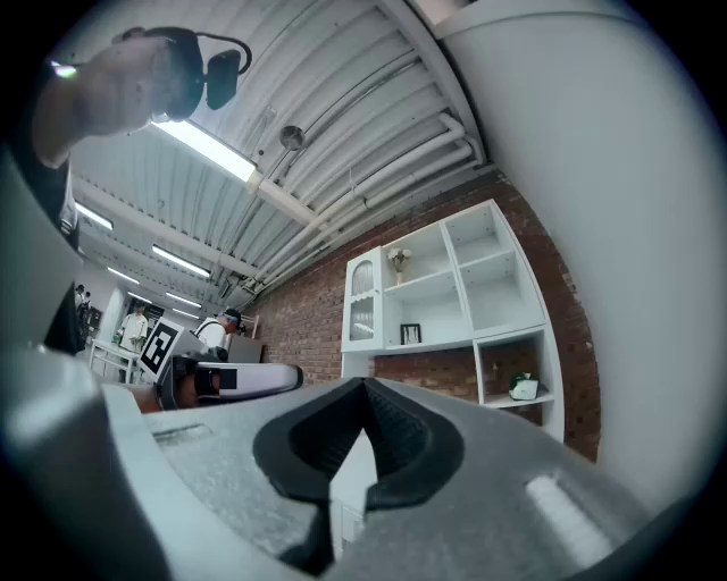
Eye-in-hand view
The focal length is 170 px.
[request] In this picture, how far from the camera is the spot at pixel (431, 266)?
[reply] Looks like 111.6 cm.
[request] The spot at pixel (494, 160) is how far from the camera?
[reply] It's about 106.1 cm away.
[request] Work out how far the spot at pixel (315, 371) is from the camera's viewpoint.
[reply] I'd estimate 164.2 cm.
